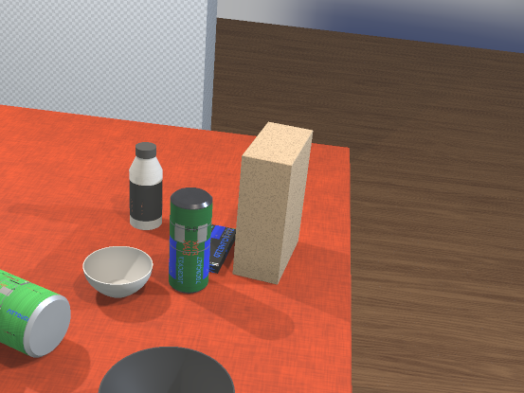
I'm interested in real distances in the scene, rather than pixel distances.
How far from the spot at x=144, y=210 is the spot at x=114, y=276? approx. 0.135 meters
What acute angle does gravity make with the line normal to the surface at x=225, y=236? approx. 0°
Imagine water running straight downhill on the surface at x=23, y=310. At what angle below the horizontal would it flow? approx. 34°
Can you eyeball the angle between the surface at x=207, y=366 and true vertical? approx. 35°
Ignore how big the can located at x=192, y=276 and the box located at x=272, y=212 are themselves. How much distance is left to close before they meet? approx. 0.038 meters
